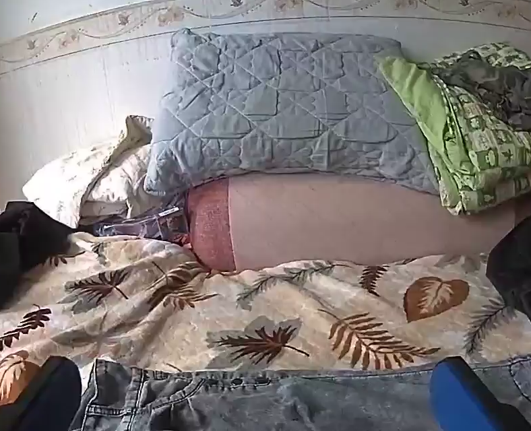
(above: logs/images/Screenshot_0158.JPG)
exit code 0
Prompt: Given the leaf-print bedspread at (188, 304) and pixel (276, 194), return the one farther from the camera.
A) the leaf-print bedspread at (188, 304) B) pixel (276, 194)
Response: B

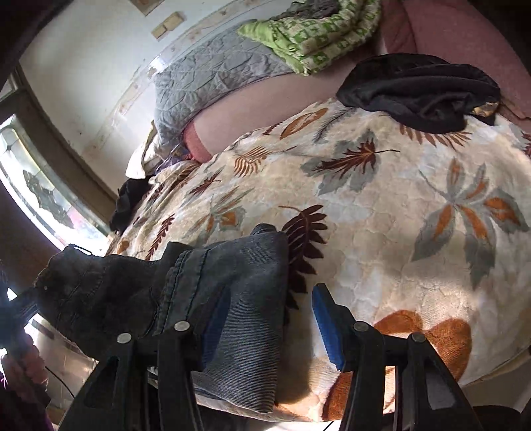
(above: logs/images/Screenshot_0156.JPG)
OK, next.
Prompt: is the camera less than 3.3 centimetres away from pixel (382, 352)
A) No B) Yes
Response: A

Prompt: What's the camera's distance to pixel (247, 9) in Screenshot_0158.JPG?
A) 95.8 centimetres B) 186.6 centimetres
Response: A

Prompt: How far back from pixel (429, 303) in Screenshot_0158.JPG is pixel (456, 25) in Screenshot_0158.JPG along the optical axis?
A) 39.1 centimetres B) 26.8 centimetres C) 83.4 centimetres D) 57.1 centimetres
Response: B

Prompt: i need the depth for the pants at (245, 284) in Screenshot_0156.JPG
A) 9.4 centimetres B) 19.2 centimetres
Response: B

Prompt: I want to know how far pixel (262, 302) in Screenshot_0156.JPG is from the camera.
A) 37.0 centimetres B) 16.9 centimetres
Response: B

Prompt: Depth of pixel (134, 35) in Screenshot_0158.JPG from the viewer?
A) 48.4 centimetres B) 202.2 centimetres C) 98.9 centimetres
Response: C

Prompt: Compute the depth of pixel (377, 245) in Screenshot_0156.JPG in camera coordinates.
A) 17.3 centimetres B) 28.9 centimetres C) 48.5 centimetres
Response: A

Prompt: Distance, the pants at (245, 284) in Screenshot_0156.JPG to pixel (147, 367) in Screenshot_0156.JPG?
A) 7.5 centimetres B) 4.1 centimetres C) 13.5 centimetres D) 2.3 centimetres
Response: C

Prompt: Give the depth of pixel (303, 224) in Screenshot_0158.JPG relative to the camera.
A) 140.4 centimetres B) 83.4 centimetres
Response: B

